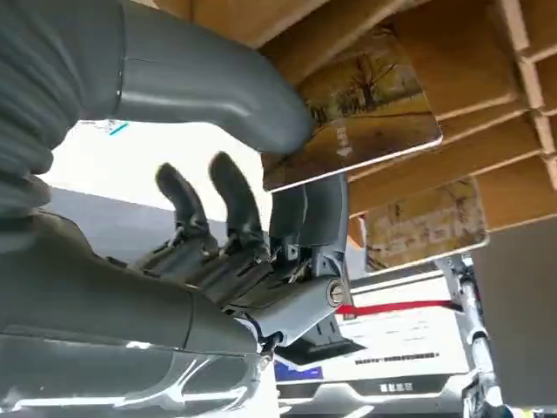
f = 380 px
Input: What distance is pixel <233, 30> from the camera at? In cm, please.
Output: Looks like 12.6 cm.
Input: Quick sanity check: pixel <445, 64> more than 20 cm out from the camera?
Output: no
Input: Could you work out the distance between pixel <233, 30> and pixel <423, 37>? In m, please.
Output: About 0.069 m apart.
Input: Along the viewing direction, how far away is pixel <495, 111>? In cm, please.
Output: 13.4 cm or so.
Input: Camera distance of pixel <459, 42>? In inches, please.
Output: It's 5.1 in away.
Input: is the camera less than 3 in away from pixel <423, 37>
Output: no
